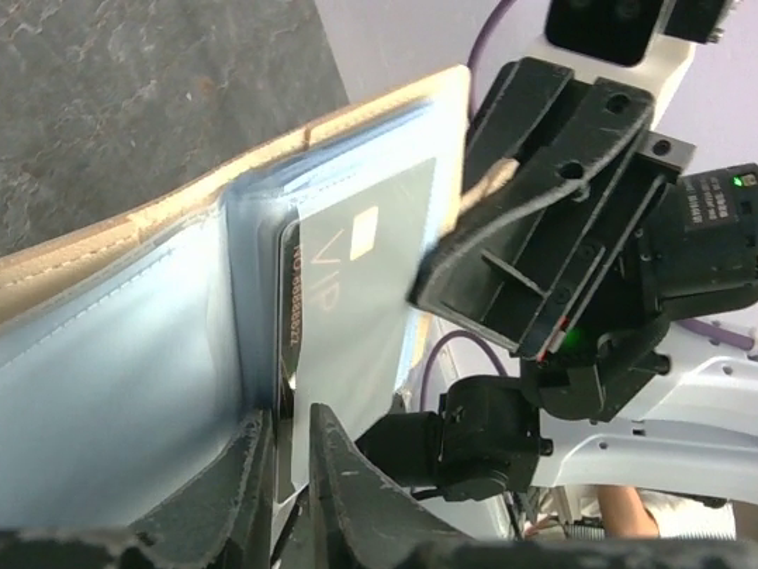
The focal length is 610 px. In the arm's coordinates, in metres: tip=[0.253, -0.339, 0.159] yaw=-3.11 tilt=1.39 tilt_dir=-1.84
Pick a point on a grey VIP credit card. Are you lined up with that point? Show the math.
Grey VIP credit card: at (352, 247)
Where the gripper would land if it went straight down: (290, 415)
Gap right in the image ≈ -0.014 m (measured parallel to the ground, though from here the point appears right of the landing spot)
Gap up in the image ≈ 0.033 m
Image right, in the arm's axes = (cos(yaw), sin(yaw)) = (cos(-3.11), sin(-3.11)) = (-1.000, -0.032)
Image up, in the arm's axes = (-sin(yaw), cos(yaw)) = (0.032, -1.000)
Move = gap right × image right + gap up × image up = -0.014 × (-1.000, -0.032) + 0.033 × (0.032, -1.000) = (0.015, -0.033) m
New position = tip + move = (0.253, -0.339) + (0.015, -0.033) = (0.268, -0.372) m
Length of the move = √(0.015² + (-0.033)²) = 0.036 m
Lined up (within 0.02 m)? 0.036 ≥ 0.02, so no
